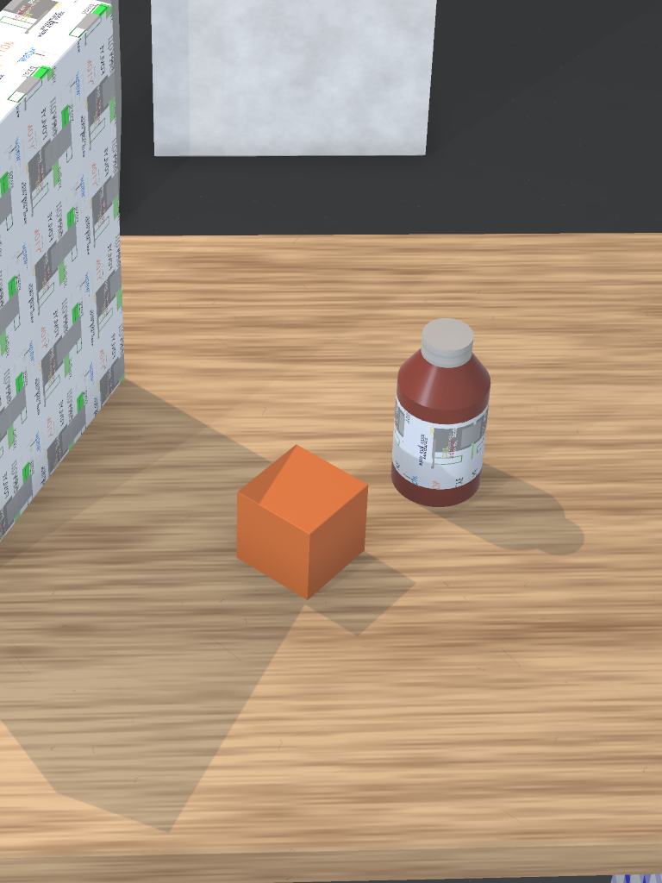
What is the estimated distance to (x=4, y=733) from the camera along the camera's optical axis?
127.0cm

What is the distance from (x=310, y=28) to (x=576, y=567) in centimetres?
172.2

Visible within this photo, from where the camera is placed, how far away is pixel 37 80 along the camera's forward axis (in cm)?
124.8

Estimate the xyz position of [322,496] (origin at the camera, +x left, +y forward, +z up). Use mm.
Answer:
(5, 1339, -32)

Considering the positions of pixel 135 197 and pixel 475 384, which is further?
pixel 135 197

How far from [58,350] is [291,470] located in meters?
0.157

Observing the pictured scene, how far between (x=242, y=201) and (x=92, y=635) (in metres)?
1.766

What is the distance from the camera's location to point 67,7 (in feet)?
4.276

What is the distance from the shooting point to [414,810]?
1.239m

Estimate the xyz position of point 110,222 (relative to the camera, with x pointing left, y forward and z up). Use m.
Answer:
(0.132, 1.398, 0.131)

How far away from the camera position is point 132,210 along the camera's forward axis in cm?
301.6

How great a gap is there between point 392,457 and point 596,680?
199mm

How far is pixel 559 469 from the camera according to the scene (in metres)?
1.442

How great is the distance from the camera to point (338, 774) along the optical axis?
125.6 cm

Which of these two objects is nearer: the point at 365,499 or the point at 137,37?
the point at 365,499

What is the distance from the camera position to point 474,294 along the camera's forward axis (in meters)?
1.569

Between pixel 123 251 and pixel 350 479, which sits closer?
pixel 350 479
